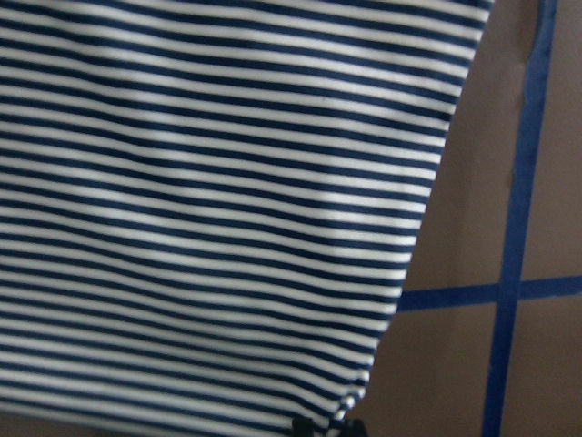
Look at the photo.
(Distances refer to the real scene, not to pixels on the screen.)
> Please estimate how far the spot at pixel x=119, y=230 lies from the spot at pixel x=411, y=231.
Somewhere around 11.6 cm.
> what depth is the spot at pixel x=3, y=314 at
Maybe 17.2 cm.
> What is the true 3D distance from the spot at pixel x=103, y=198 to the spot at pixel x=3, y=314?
Roughly 6.7 cm.
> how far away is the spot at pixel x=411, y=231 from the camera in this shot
Its depth is about 17.1 cm.
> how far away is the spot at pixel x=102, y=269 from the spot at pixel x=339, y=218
Close to 9.8 cm.
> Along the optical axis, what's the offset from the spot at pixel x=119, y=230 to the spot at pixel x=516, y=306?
That's about 4.2 cm.
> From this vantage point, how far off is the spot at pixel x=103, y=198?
Around 16.2 cm.
